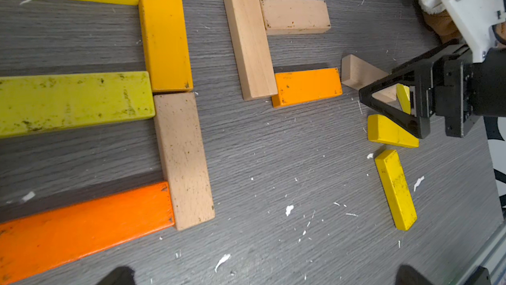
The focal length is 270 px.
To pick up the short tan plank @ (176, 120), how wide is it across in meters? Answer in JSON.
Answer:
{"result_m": 0.030}
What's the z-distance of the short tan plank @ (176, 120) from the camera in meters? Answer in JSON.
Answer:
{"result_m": 0.192}
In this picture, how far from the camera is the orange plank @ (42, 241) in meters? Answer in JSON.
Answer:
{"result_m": 0.146}
